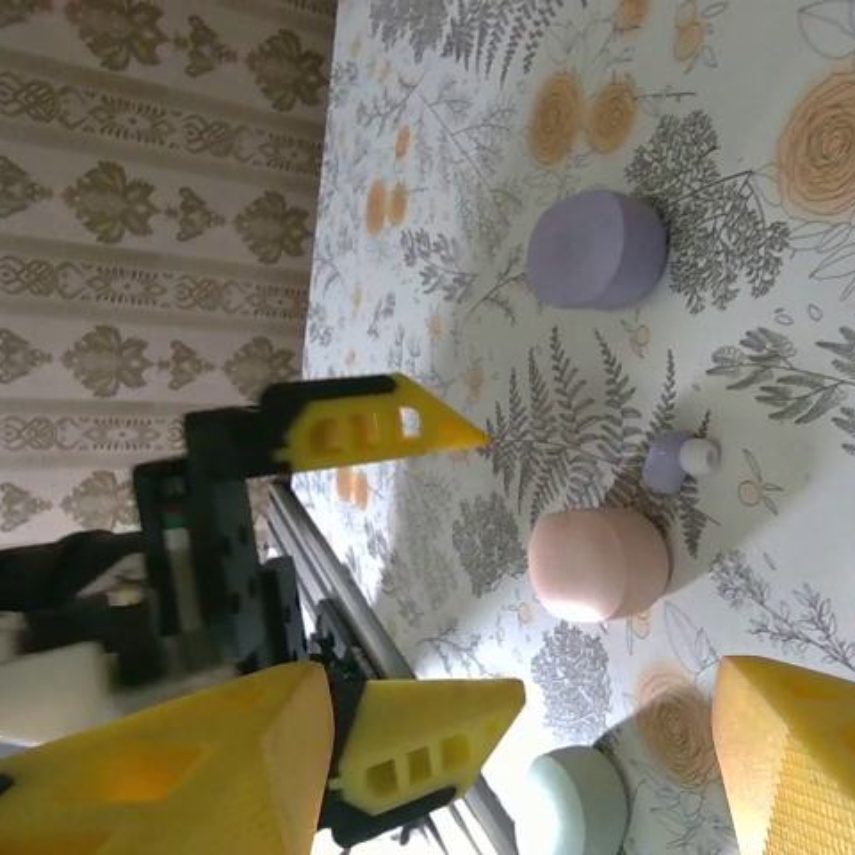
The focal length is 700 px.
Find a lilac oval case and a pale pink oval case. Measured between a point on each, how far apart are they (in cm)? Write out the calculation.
Lilac oval case: at (599, 244), depth ≈ 24.1 cm
Pale pink oval case: at (599, 561), depth ≈ 23.9 cm
Difference in the image plane ≈ 10.9 cm
Depth difference = 24.1 − 23.9 = 0.2 cm
Distance = √(difference in the image plane² + depth difference²) = √(10.9² + 0.2²) = 10.9 cm
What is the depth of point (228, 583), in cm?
19.0
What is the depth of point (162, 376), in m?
0.663
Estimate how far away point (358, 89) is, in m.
0.522
